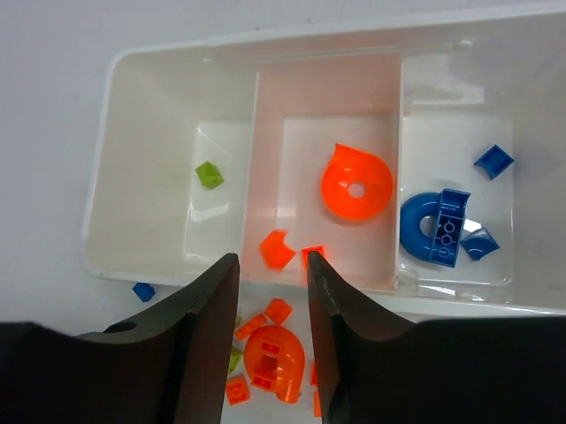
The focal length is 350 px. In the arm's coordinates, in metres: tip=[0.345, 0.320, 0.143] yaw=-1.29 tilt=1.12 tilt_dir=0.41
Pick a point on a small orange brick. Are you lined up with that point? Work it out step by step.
Small orange brick: pixel (278, 311)
Spot straight below the gripper: (318, 273)
Error right in the picture ≈ -0.032 m
Error up in the picture ≈ -0.026 m
Picture right, in the arm's axes = (cos(yaw), sin(yaw)) = (cos(-1.29), sin(-1.29)) = (0.277, -0.961)
Picture up, in the arm's axes = (-sin(yaw), cos(yaw)) = (0.961, 0.277)
Move = error right × picture right + error up × picture up = -0.032 × (0.277, -0.961) + (-0.026) × (0.961, 0.277) = (-0.034, 0.024) m
Target = tip + move = (0.345, 0.320) + (-0.034, 0.024) = (0.311, 0.344) m
Distance to move = √((-0.034)² + 0.024²) = 0.042 m
Lined up (within 0.02 m)? 0.042 ≥ 0.02, so no
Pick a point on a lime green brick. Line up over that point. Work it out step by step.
Lime green brick: pixel (210, 178)
Spot straight below the gripper: (318, 273)
Error right in the picture ≈ -0.079 m
Error up in the picture ≈ 0.075 m
Picture right, in the arm's axes = (cos(yaw), sin(yaw)) = (cos(-1.29), sin(-1.29)) = (0.277, -0.961)
Picture up, in the arm's axes = (-sin(yaw), cos(yaw)) = (0.961, 0.277)
Move = error right × picture right + error up × picture up = -0.079 × (0.277, -0.961) + 0.075 × (0.961, 0.277) = (0.050, 0.097) m
Target = tip + move = (0.345, 0.320) + (0.050, 0.097) = (0.395, 0.417) m
Distance to move = √(0.050² + 0.097²) = 0.109 m
Lined up before moving (within 0.02 m)? 0.109 ≥ 0.02, so no
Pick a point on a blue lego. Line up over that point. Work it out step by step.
Blue lego: pixel (493, 161)
Spot straight below the gripper: (318, 273)
Error right in the picture ≈ 0.121 m
Error up in the picture ≈ 0.069 m
Picture right, in the arm's axes = (cos(yaw), sin(yaw)) = (cos(-1.29), sin(-1.29)) = (0.277, -0.961)
Picture up, in the arm's axes = (-sin(yaw), cos(yaw)) = (0.961, 0.277)
Move = error right × picture right + error up × picture up = 0.121 × (0.277, -0.961) + 0.069 × (0.961, 0.277) = (0.100, -0.097) m
Target = tip + move = (0.345, 0.320) + (0.100, -0.097) = (0.445, 0.223) m
Distance to move = √(0.100² + (-0.097)²) = 0.139 m
Lined up before moving (within 0.02 m)? 0.139 ≥ 0.02, so no
